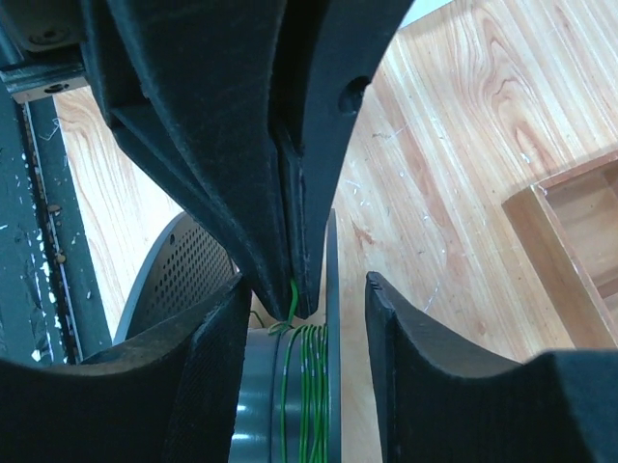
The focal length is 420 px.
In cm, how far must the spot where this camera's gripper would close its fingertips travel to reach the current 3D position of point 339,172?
6.0

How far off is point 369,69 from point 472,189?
27.6 centimetres

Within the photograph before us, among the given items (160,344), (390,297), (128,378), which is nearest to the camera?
(128,378)

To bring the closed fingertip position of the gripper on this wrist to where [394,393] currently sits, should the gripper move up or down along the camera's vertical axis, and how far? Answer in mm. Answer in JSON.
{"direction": "down", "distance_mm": 17}

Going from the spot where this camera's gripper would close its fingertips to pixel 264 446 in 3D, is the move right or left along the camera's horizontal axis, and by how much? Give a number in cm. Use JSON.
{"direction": "left", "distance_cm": 2.0}

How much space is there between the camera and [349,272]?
316 millimetres

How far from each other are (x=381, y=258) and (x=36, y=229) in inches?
10.73

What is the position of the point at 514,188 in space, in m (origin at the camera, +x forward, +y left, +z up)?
(0.326, -0.165, 0.035)

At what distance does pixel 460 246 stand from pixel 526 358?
9.5 centimetres

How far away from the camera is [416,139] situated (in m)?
0.338

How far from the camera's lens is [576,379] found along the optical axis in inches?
1.25

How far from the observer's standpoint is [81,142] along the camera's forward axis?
348 mm

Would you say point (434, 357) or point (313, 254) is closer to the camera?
point (434, 357)

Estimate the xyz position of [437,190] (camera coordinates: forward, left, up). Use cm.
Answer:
(32.8, -10.3, 3.3)

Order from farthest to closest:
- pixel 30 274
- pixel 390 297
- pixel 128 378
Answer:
pixel 30 274 → pixel 390 297 → pixel 128 378

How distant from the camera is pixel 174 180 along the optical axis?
4.64 inches

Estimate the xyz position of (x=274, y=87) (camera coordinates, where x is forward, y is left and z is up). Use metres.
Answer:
(0.076, 0.006, 0.027)

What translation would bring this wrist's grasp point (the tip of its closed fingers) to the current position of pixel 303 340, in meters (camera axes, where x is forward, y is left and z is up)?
(0.041, 0.003, -0.031)

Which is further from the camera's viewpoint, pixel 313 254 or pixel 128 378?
pixel 313 254

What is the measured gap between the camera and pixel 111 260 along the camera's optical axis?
1.069 feet

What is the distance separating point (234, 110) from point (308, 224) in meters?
0.045

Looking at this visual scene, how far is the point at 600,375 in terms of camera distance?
3.1 centimetres

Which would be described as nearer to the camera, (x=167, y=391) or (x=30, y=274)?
(x=167, y=391)

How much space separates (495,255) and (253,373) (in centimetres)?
21.8

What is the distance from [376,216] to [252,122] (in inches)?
10.32

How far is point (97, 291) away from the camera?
0.327m

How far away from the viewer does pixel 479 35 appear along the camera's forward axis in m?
0.357
